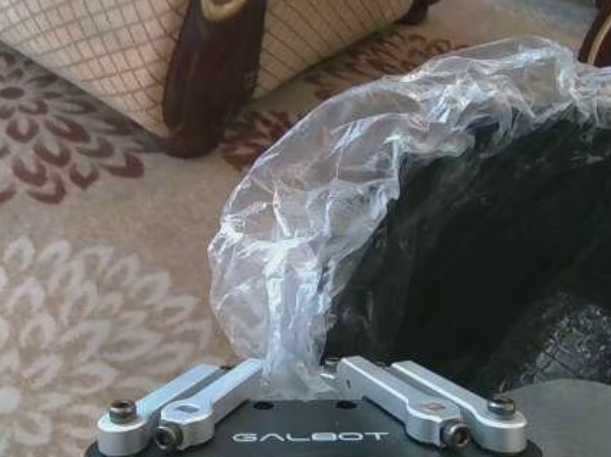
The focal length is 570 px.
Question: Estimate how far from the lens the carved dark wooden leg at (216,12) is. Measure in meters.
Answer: 0.709 m

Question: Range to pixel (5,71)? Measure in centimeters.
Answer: 95.5 cm

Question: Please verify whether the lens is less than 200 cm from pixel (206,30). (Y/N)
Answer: Y

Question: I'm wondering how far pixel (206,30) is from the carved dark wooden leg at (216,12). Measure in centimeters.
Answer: 2.7 cm

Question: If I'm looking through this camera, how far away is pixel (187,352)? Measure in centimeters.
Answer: 62.3 cm

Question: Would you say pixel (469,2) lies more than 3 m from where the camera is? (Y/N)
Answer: N

